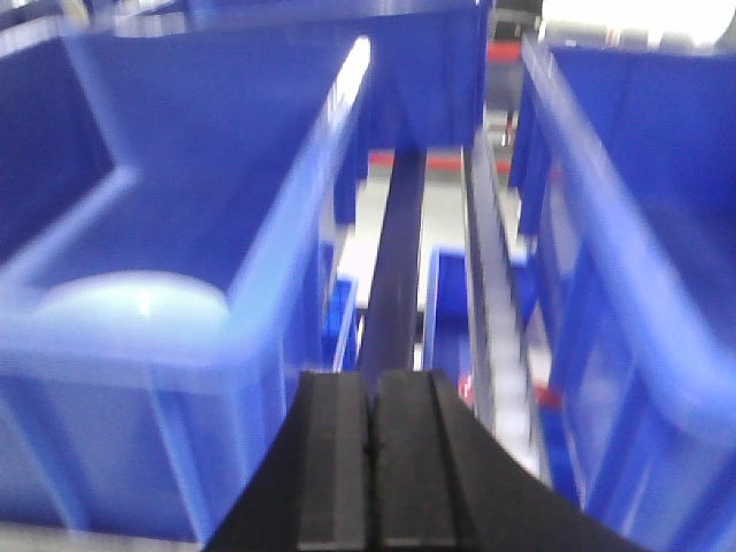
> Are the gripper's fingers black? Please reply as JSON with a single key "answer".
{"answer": "yes"}
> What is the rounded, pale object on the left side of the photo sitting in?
a blue bin
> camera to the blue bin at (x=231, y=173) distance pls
65.6 cm.
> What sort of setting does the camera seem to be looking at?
a rack or shelf of plastic bins
